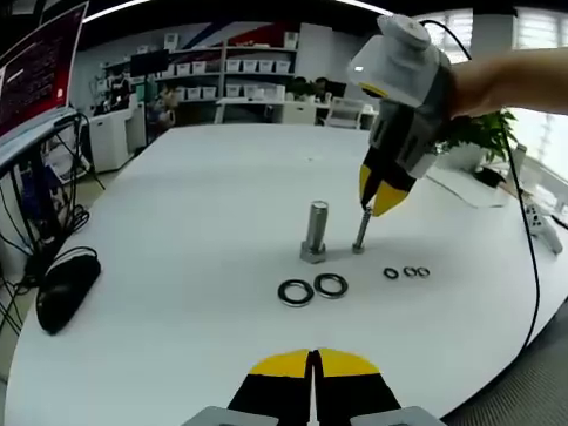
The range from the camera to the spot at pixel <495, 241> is 0.343 m.
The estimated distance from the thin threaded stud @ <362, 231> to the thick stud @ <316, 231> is 0.061 m.
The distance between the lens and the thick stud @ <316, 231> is 0.266 m.
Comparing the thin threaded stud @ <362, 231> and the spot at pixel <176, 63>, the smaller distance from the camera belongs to the thin threaded stud @ <362, 231>.
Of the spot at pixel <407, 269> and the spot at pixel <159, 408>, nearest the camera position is the spot at pixel <159, 408>.
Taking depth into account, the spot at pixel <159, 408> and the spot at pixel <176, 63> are 5.851 m apart.
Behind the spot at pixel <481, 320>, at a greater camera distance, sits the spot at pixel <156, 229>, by 0.129 m.
